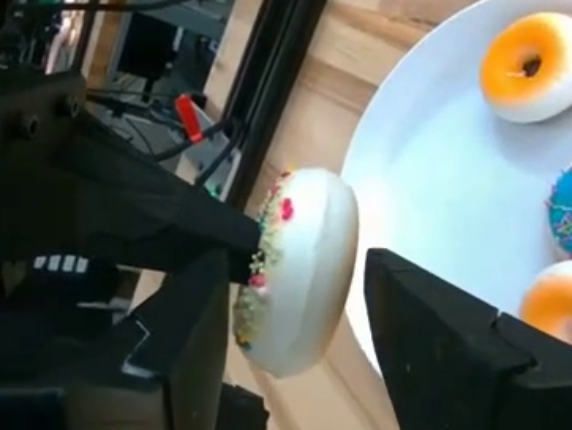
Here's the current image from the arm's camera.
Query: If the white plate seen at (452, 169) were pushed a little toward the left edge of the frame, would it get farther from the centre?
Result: no
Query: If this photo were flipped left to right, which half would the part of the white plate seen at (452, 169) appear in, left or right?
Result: left
